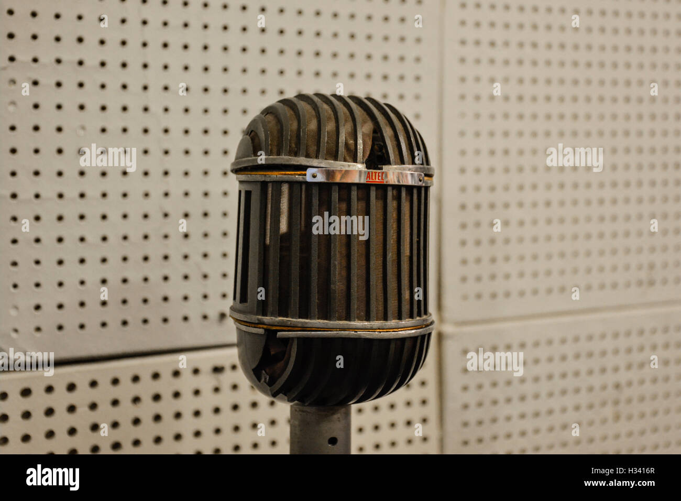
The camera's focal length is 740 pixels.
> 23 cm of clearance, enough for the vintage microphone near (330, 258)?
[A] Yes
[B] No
A
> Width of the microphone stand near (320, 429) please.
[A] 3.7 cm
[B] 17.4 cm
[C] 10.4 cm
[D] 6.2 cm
A
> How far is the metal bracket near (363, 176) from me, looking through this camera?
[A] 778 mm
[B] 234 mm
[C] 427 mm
C
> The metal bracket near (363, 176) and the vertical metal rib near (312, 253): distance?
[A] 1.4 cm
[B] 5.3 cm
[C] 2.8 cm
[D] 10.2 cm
B
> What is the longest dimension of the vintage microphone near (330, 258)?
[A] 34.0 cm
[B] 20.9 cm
B
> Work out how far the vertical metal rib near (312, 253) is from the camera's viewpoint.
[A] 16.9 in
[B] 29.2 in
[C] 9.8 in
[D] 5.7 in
A
